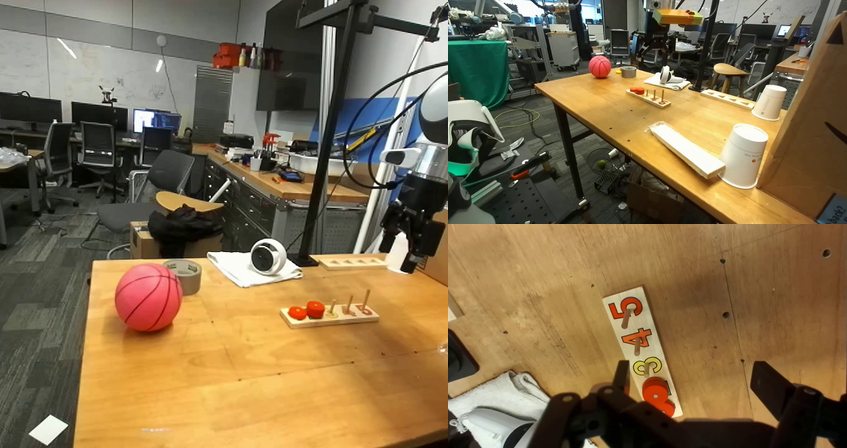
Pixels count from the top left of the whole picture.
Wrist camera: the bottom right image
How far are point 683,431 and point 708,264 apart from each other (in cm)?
24.0

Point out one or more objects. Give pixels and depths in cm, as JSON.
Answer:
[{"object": "orange discs", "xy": [650, 392], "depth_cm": 32.0}, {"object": "wooden rack", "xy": [643, 322], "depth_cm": 30.1}]

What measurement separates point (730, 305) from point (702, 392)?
0.471 ft

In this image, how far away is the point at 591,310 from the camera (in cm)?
30.3

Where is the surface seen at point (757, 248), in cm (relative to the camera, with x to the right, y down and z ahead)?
(12.8, -10.5, 26.8)

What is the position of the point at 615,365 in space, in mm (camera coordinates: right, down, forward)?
(-49, 42, 339)

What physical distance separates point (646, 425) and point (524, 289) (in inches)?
10.88

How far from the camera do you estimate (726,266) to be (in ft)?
0.911

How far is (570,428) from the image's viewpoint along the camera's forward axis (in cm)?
9.5

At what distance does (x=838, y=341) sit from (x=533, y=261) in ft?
1.362

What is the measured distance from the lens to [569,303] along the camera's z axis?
29.9 cm

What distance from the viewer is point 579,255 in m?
0.274

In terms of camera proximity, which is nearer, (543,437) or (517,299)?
(543,437)

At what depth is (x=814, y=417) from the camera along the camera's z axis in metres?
0.089

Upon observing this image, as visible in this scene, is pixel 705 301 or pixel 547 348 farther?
pixel 547 348

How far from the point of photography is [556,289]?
291 millimetres

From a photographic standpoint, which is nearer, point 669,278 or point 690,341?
point 669,278

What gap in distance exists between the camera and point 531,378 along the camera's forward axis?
1.128 ft
